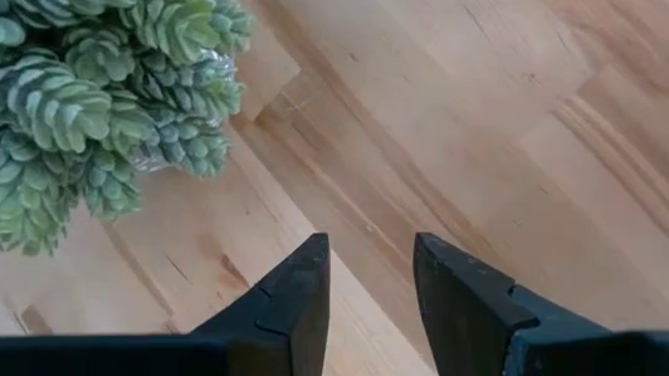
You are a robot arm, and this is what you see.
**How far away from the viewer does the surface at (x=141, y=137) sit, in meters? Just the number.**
0.119

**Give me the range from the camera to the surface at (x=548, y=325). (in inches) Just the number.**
2.4

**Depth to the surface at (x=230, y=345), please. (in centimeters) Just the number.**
3.5

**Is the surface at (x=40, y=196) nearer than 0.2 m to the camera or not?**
Yes

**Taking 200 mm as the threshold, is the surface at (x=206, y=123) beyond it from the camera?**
No

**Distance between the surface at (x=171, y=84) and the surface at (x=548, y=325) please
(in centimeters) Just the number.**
11.0

